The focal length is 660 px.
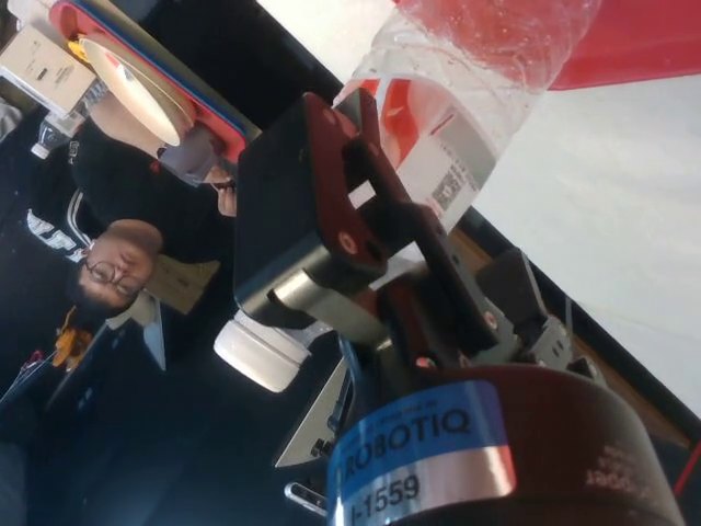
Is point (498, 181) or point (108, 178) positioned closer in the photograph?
point (498, 181)

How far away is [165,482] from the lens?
275.0 cm

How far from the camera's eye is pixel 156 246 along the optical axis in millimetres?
1859

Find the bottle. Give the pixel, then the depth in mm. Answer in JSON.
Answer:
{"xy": [460, 119], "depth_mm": 227}

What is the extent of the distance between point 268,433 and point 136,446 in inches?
39.42

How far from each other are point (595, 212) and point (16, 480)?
430.8 centimetres

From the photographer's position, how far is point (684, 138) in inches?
14.36

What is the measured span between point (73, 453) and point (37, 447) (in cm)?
67.8

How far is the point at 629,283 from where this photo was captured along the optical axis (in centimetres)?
59.0

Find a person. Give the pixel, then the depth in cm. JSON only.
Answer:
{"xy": [121, 264], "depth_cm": 179.3}

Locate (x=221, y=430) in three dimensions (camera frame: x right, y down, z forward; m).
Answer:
(-0.527, 0.627, 2.704)

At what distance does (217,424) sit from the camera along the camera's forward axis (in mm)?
2754

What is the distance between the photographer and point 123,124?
1.566m

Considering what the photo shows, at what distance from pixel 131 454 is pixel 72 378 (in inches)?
65.85

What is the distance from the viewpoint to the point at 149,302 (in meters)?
3.375

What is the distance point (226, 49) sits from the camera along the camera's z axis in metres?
1.757

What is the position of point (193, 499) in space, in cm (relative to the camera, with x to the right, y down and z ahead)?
(-60.0, 84.6, 253.4)

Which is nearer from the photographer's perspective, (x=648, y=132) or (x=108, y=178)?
(x=648, y=132)

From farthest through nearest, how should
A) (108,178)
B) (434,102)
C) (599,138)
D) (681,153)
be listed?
(108,178) → (599,138) → (681,153) → (434,102)
